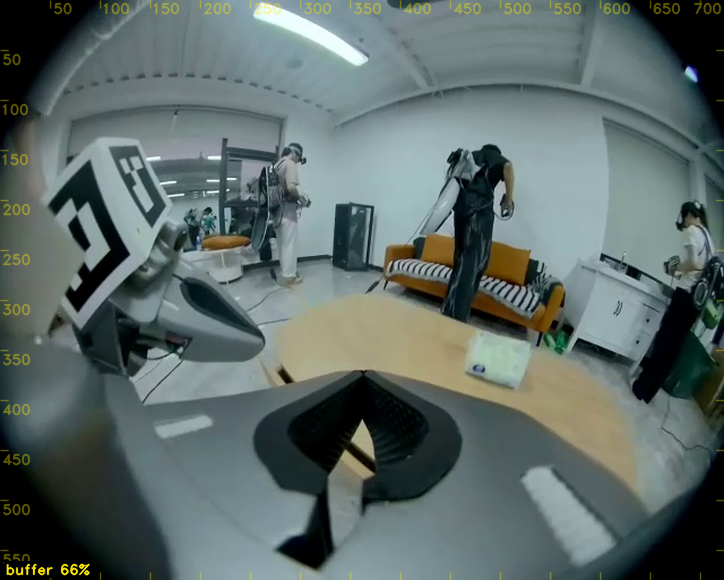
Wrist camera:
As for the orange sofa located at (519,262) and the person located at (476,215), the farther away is the orange sofa.
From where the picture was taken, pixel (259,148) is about 2.02m away.
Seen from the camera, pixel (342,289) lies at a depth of 1.97m.
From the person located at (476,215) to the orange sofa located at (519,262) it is 0.92m.
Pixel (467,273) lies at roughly 0.91m from the camera.
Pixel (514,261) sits 1.32m from the camera.
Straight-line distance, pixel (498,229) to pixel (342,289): 1.87m.
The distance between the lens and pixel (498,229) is 1.50m.
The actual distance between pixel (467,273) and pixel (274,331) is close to 1.34m.
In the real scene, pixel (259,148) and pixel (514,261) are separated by 3.74m, point to point.
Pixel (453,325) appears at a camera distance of 0.52m.
